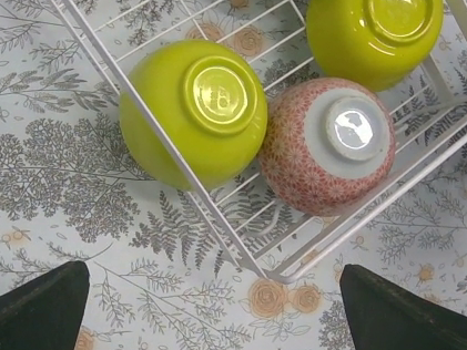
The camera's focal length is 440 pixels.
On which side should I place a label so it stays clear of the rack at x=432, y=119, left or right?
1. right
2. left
2

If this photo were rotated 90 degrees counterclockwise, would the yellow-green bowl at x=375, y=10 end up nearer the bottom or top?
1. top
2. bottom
1

